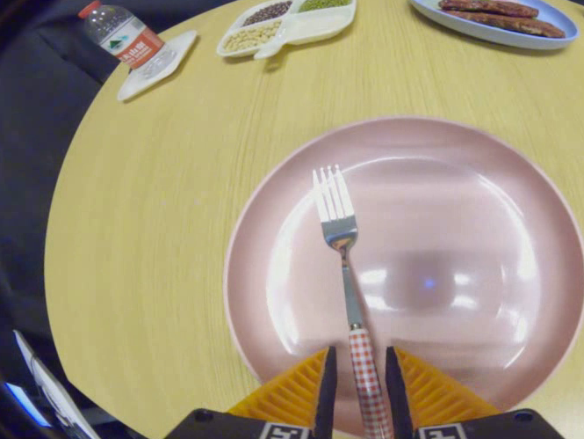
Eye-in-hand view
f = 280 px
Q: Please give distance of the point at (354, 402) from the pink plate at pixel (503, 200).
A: 16.3 cm.
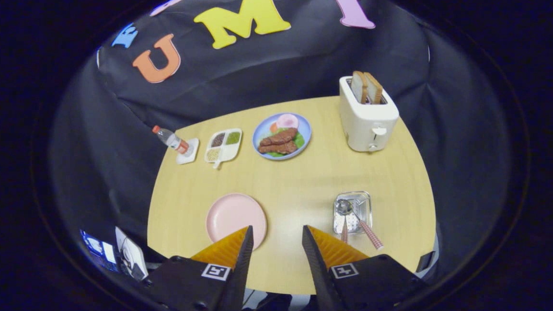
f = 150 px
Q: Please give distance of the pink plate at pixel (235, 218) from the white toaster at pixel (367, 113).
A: 47.9 cm.
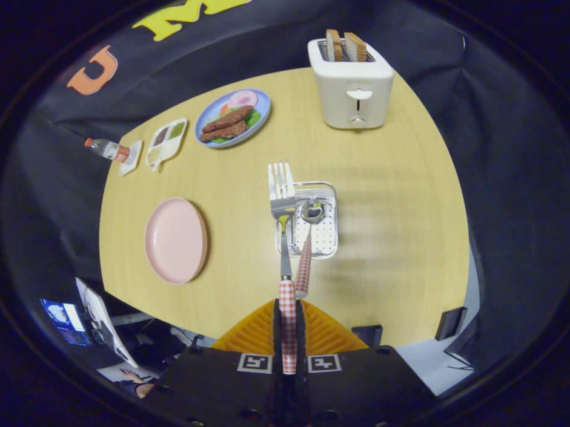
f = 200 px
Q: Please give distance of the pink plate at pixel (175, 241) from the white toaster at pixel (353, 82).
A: 49.0 cm.
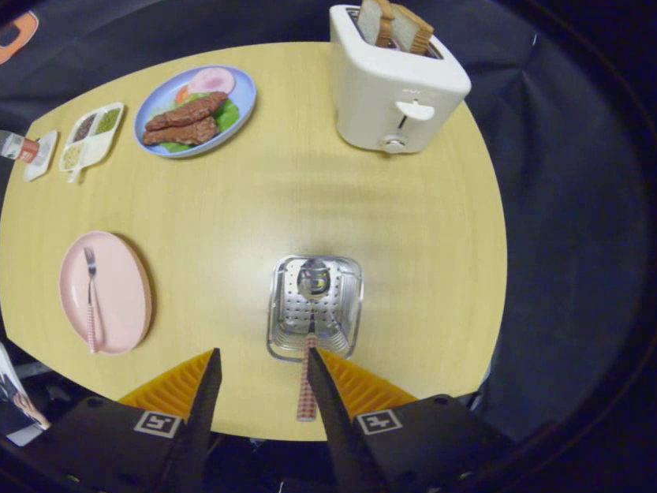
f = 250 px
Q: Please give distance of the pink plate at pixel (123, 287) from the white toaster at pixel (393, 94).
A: 42.8 cm.
